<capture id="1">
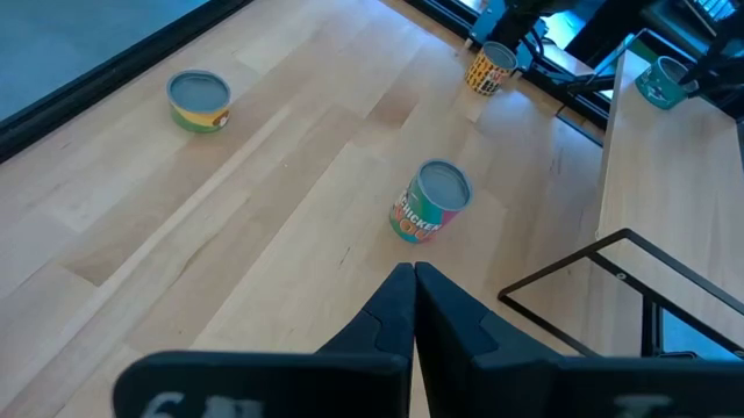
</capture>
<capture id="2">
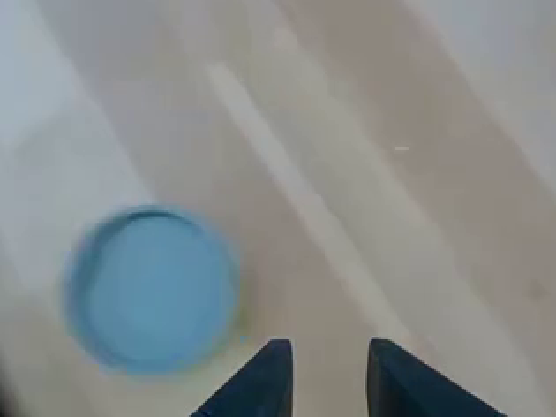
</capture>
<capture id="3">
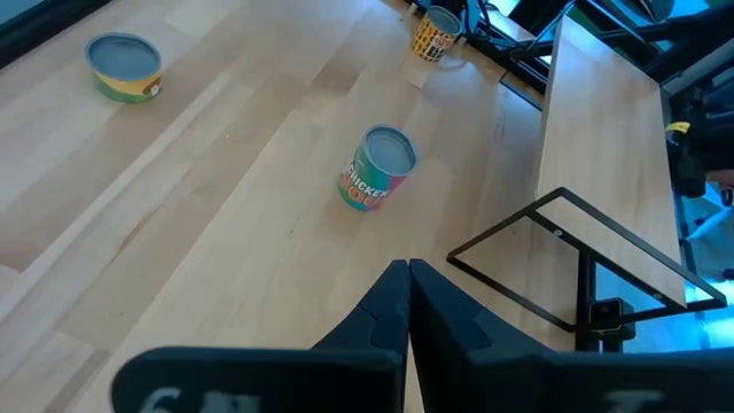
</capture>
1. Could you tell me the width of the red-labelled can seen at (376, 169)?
about 2.2 in
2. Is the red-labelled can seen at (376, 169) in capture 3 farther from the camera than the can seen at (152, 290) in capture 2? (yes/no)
yes
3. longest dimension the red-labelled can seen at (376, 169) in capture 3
about 4.0 in
